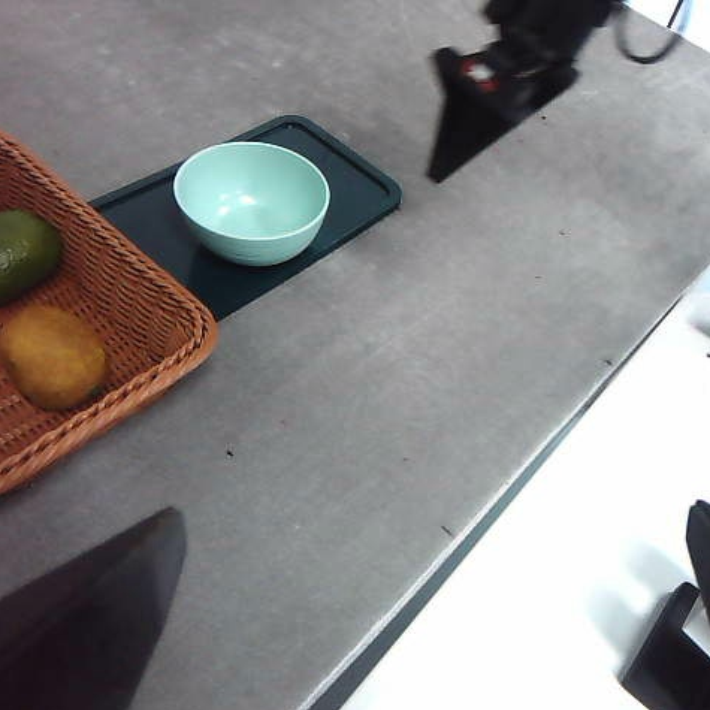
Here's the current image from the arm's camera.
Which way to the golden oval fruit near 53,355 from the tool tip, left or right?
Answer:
Left.
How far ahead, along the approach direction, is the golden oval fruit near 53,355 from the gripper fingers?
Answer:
293 millimetres.
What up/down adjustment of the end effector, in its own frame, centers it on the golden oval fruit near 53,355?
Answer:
75 millimetres down.
